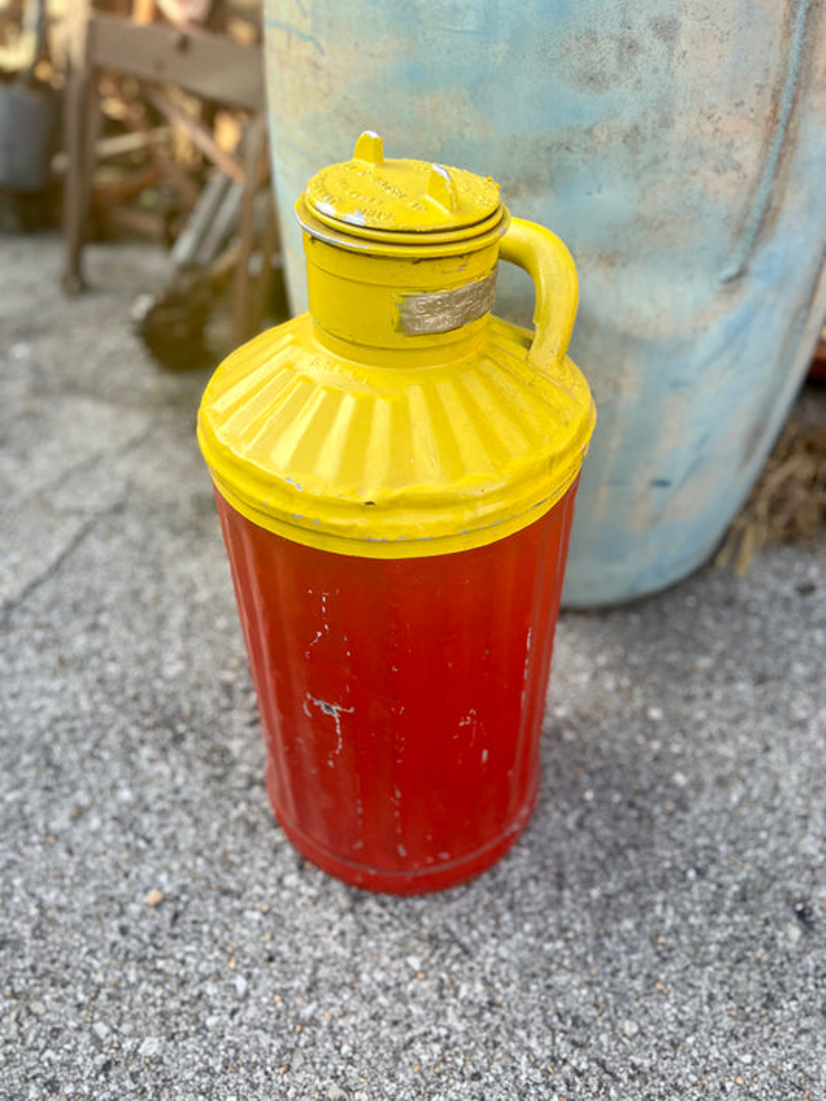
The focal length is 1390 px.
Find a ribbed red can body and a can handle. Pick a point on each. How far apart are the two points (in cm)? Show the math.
Ribbed red can body: pixel (400, 696), depth ≈ 100.9 cm
Can handle: pixel (547, 288), depth ≈ 96.1 cm
Difference in the image plane ≈ 30.4 cm
Depth difference = 100.9 - 96.1 = 4.8 cm
Total distance = √(difference in the image plane² + depth difference²) = √(30.4² + 4.8²) = 30.8 cm
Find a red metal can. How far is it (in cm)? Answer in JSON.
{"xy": [403, 525], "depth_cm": 90.0}
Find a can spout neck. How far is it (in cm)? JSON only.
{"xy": [399, 301], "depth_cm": 89.8}
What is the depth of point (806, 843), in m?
1.250
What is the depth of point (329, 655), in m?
0.993
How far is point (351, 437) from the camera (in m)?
0.911
